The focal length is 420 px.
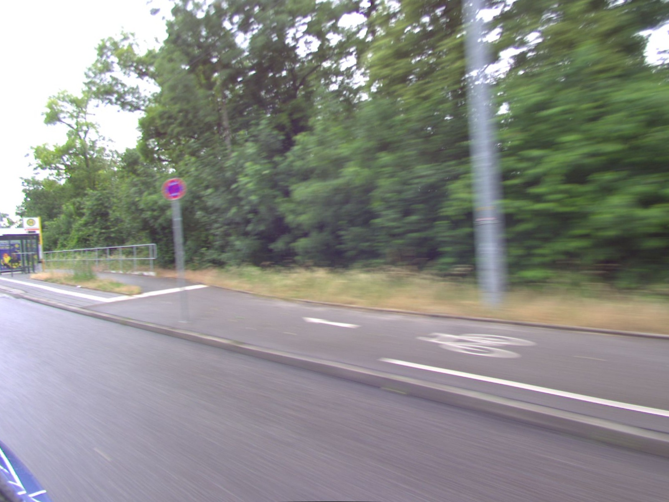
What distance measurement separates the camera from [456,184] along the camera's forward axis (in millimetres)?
9879

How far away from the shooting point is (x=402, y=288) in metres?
8.95

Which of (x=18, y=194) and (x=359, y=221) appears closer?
(x=359, y=221)

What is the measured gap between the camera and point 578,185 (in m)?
7.42

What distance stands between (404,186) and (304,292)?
355 cm

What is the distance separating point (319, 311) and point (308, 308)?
0.53 m

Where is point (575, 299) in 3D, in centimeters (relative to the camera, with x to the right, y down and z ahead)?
(383, 75, 662)

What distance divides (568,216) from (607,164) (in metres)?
1.24

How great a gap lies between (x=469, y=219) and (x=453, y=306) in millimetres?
2373

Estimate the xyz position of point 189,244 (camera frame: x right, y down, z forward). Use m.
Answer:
(-6.71, -0.28, 19.28)

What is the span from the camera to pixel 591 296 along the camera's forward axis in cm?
655

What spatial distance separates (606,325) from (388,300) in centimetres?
379

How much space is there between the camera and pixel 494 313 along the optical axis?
23.2 feet

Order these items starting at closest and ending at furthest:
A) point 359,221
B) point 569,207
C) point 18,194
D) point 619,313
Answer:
point 619,313 < point 569,207 < point 359,221 < point 18,194

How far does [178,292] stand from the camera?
13323 mm

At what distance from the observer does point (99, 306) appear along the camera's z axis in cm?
1157

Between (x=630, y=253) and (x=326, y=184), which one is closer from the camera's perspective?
(x=630, y=253)

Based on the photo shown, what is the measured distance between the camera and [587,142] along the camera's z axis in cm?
734

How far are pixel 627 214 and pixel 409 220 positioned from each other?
428 cm

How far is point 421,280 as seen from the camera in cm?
934

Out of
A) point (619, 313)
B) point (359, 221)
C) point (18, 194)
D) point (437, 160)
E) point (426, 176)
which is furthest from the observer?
point (18, 194)

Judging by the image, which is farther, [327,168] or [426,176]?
[327,168]

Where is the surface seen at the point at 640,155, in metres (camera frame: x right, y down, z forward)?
(5.39, -1.63, 7.33)
